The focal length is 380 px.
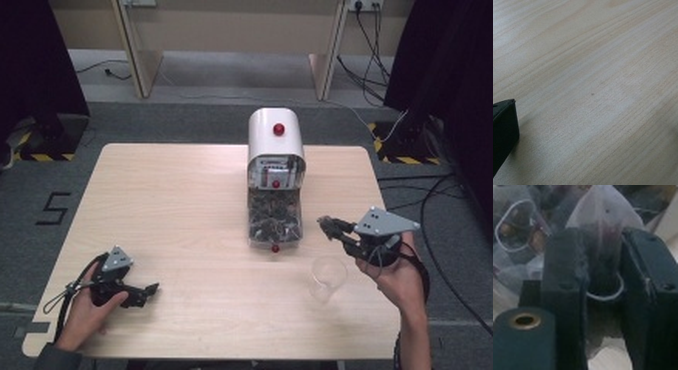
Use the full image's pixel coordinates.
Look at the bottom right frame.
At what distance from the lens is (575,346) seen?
7.9 centimetres

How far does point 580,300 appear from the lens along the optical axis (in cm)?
8.0

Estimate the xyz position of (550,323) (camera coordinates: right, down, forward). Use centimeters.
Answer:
(-0.7, 0.8, 7.2)

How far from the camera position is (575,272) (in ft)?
0.277

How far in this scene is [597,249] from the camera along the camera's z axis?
10.5 centimetres

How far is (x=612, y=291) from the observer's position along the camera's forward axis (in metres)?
0.100

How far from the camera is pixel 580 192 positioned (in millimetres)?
282

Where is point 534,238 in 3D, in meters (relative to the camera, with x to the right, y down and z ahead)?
(-0.035, -0.027, 0.257)

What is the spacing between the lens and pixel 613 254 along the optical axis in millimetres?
106

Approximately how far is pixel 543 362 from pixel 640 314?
0.029 metres

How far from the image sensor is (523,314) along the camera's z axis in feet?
0.242

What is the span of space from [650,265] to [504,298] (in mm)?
174

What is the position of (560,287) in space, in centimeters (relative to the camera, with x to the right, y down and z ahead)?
(-0.5, 0.2, 8.0)

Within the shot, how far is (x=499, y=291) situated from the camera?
24.9cm
